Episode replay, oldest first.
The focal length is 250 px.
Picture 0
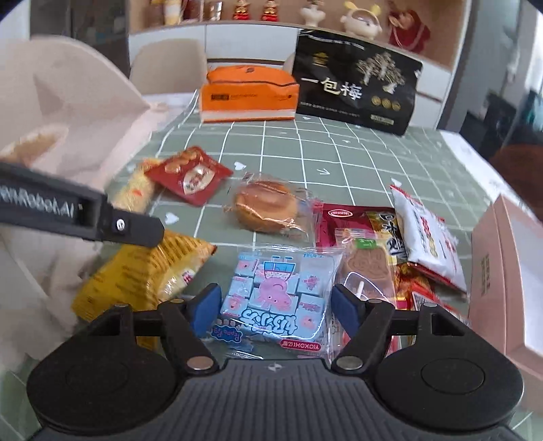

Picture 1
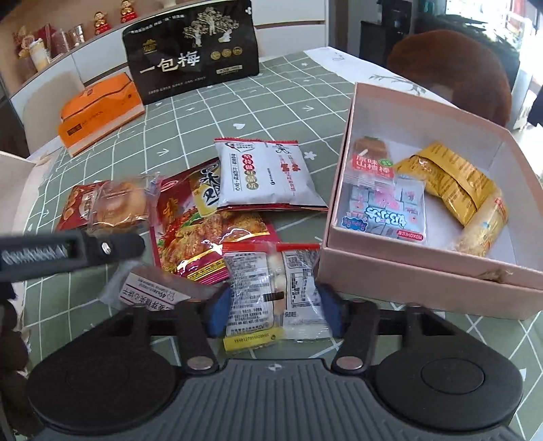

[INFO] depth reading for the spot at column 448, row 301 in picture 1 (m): 0.136
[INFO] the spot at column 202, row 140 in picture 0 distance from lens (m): 0.316
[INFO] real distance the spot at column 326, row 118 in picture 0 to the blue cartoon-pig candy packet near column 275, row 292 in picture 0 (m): 0.377
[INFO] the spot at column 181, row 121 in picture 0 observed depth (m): 0.366
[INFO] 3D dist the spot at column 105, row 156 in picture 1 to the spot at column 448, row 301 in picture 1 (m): 0.418
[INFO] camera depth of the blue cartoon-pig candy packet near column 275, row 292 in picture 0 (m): 0.152
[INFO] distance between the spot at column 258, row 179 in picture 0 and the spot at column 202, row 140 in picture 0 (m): 0.140
